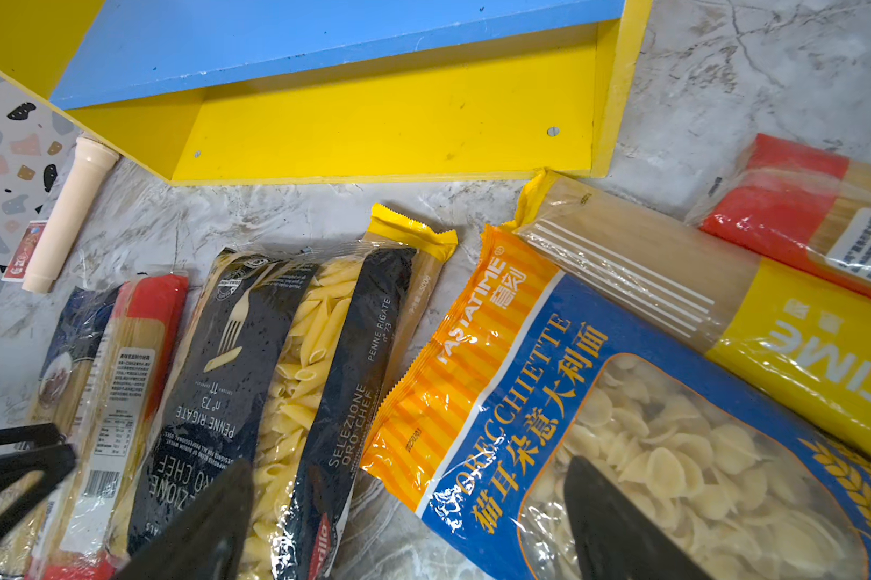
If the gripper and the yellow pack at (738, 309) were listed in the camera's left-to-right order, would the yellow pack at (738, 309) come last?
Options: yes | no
yes
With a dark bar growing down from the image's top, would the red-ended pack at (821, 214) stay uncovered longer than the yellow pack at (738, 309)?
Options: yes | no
no
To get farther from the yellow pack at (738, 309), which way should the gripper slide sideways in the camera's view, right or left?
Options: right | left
left
